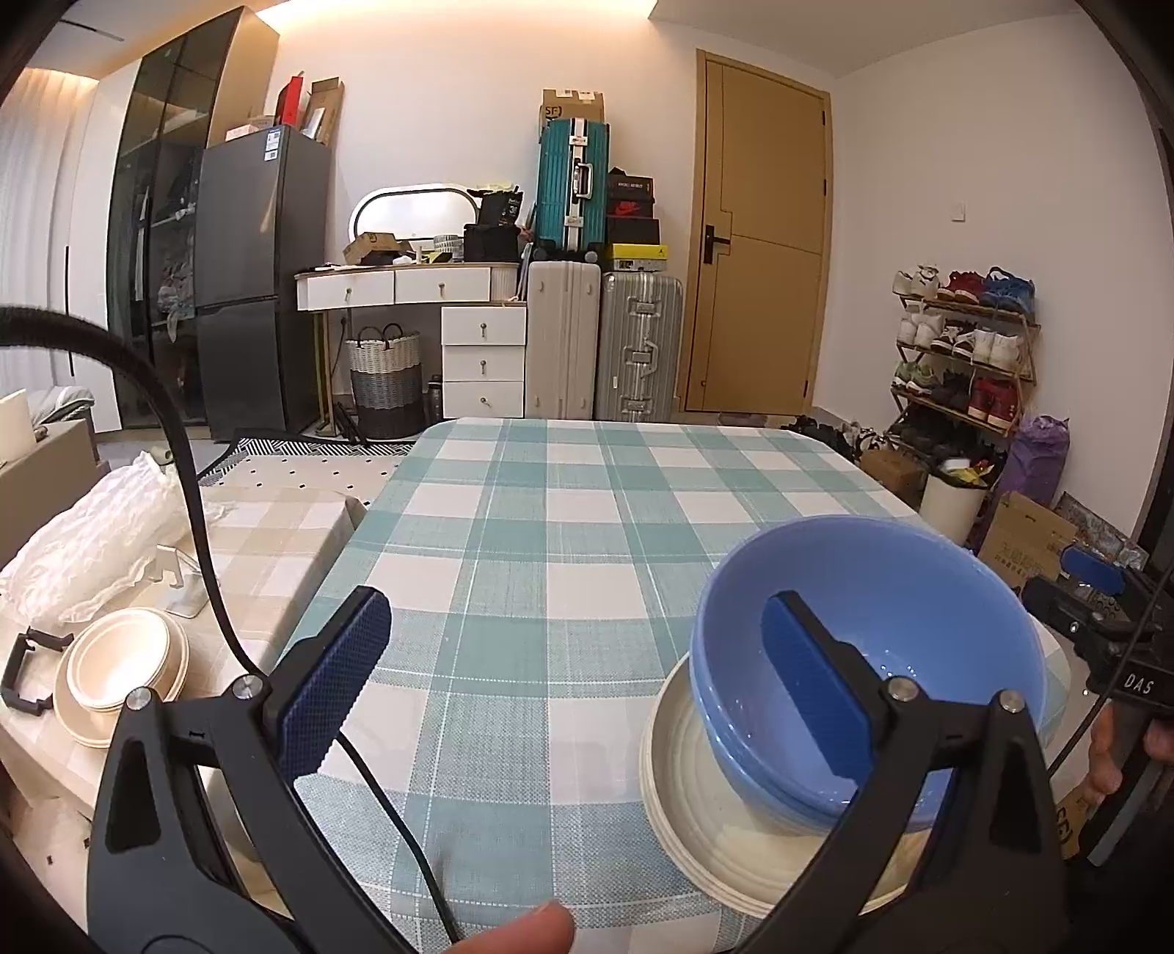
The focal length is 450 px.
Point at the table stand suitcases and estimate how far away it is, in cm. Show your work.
Location: (640, 348)
Edges: (598, 344), (680, 350)
Size in the image = sqrt((680 - 598)^2 + (350 - 344)^2) = 82 px
Actual size ≈ 44.1 cm
Distance = focal length * actual size / size in the image = 450 * 44.1 / 82 = 242.0 cm
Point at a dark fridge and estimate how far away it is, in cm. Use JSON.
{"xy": [256, 278], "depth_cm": 175.8}
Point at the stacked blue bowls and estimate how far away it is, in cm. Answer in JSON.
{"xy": [903, 638], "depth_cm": 22.5}
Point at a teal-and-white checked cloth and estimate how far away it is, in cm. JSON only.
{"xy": [558, 528], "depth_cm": 54.2}
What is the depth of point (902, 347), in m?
2.018
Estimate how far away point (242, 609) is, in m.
0.460
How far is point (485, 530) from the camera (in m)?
0.523
